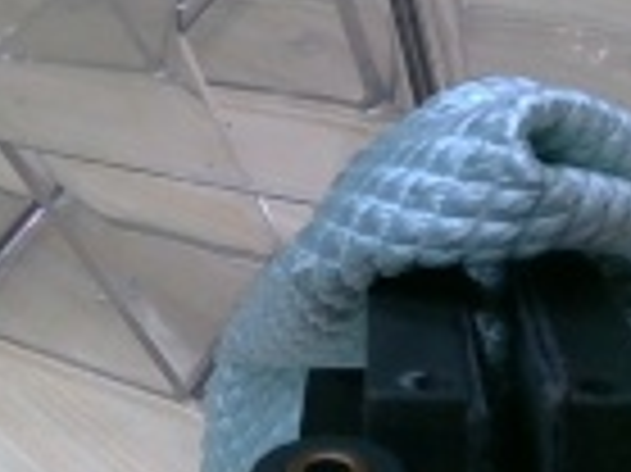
**Question:** From where the camera stands, is the spot at pixel (88, 297) or the spot at pixel (519, 229) closer?
**Answer:** the spot at pixel (519, 229)

**Question:** From where the camera stands, is the spot at pixel (497, 238) or the spot at pixel (106, 424) closer?
**Answer:** the spot at pixel (497, 238)

**Question:** Find the depth of the spot at pixel (497, 247).
**Answer:** around 8.6cm

**Question:** Please tell me the depth of the spot at pixel (592, 201) as seen from the camera.
**Answer:** around 8.6cm

